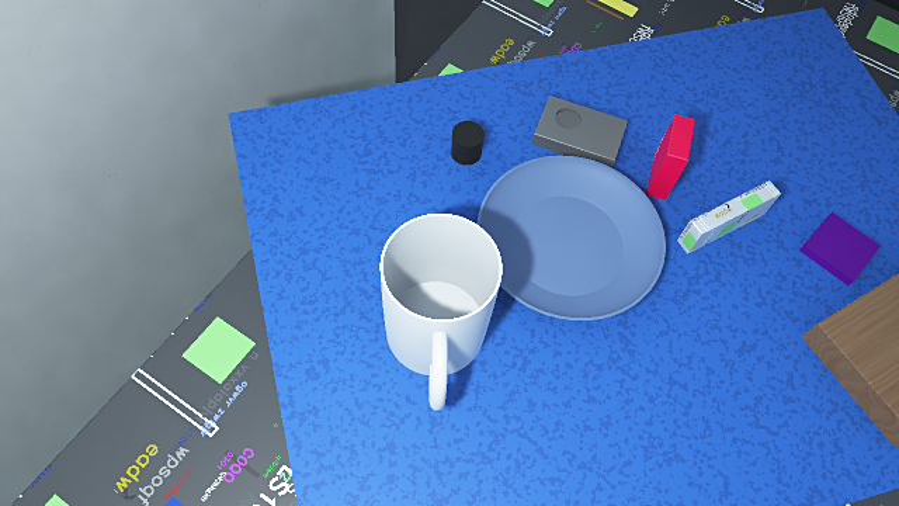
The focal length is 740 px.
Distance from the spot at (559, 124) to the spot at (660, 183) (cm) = 10.3
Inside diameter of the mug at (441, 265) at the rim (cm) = 7.5
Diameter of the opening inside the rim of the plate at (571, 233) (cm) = 14.7
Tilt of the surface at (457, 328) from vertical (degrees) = 0
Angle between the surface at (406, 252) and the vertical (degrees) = 0
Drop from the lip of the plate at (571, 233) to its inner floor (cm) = 1.8
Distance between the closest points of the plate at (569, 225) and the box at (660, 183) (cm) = 1.3
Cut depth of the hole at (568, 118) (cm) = 0.5
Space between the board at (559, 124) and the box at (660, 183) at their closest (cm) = 3.2
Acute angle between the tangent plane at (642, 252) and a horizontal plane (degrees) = 29
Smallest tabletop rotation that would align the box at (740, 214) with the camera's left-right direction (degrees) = 29
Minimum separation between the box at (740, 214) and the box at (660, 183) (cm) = 3.6
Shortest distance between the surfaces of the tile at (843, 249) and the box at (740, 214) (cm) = 4.0
